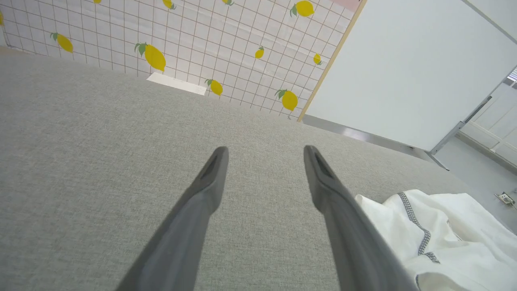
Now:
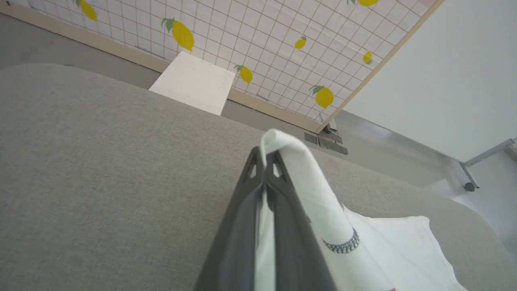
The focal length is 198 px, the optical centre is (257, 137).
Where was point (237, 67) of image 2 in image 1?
[207, 81]
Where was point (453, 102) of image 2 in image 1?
[401, 94]
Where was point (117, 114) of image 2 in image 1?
[98, 79]
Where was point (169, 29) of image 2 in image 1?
[141, 53]
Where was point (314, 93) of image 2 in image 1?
[280, 97]
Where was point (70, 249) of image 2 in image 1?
[54, 149]
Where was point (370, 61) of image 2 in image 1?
[320, 62]
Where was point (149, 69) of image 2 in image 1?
hidden
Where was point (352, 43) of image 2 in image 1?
[302, 48]
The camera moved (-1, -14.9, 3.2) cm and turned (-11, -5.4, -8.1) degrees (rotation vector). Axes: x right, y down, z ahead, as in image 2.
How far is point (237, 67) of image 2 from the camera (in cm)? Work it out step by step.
Same point in image 1: (207, 81)
Lens distortion: small
With the camera's turn undone = (207, 81) rotated by (11, 5.4, 8.1) degrees = (235, 33)
Parallax in y = 33 − 67 = -34 px
Pixels from centre = 33 − 137 = -104 px
Depth = (focal length × move down − pixels from centre × move ahead) ÷ parallax = (198 × (-14.9) − (-104) × 3.2) ÷ (-34) = (-2950.2 − (-332.8)) ÷ (-34) = -2617.4 ÷ (-34) = 77.0 cm
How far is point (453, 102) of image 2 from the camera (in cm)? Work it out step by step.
Same point in image 1: (401, 94)
Lens distortion: too large to triangulate
Depth ≈ 97.0 cm
